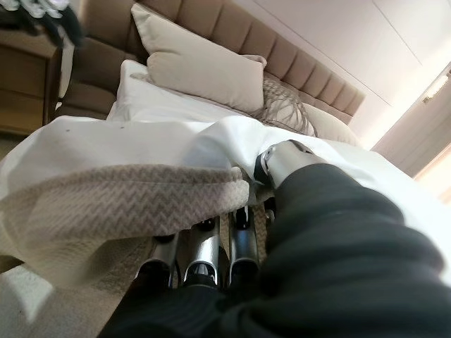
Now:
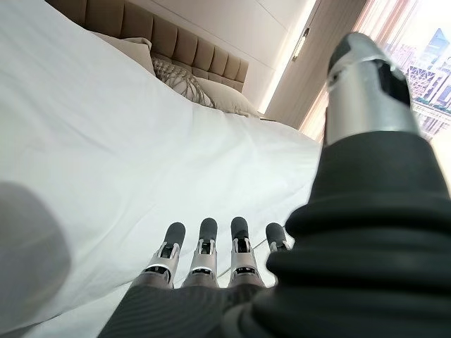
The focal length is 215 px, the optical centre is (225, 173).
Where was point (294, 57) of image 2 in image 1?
[426, 98]
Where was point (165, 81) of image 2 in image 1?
[271, 103]
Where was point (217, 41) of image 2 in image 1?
[336, 68]
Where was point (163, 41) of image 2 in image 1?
[279, 62]
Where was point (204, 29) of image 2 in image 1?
[324, 54]
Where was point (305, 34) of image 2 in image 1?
[449, 74]
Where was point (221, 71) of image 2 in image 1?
[331, 100]
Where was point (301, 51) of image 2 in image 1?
[438, 92]
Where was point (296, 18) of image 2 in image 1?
[437, 54]
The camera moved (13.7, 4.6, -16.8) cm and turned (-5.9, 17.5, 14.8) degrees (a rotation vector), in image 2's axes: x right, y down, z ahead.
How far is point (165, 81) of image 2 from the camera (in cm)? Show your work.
In image 1: (271, 103)
Lens distortion: small
Corrected for the turn = (271, 103) rotated by (5.9, -17.5, -14.8) degrees = (183, 77)
Shift in x = 183 − 165 = 18 px
Pixels from centre = 183 − 225 = -42 px
Depth = (focal length × move right − pixels from centre × move ahead) ÷ shift = (215 × 13.7 − (-42) × (-16.8)) ÷ 18 = (2945.5 − 705.6) ÷ 18 = 2239.9 ÷ 18 = 124.4 cm
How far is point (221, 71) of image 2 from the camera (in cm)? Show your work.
In image 1: (331, 100)
Lens distortion: small
Corrected for the turn = (331, 100) rotated by (5.9, -17.5, -14.8) degrees = (238, 66)
Shift in x = 238 − 221 = 17 px
Pixels from centre = 238 − 225 = 13 px
Depth = (focal length × move right − pixels from centre × move ahead) ÷ shift = (215 × 13.7 − 13 × (-16.8)) ÷ 17 = (2945.5 − (-218.4)) ÷ 17 = 3163.9 ÷ 17 = 186.1 cm
